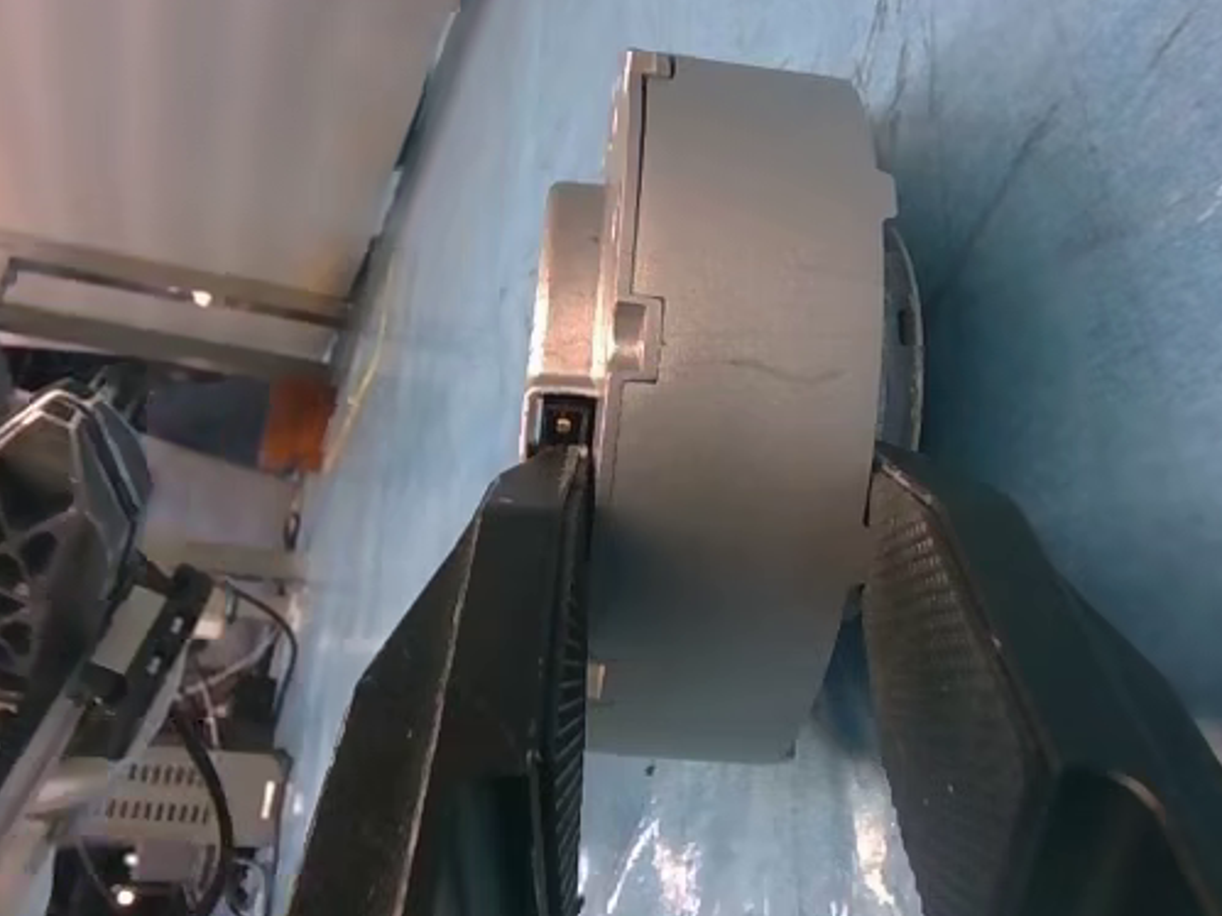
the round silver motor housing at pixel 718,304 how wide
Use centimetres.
Roughly 4.2 centimetres.
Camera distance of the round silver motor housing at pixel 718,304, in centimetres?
It's roughly 9.2 centimetres from the lens.
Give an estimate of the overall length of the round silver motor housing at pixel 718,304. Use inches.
close to 3.0 inches
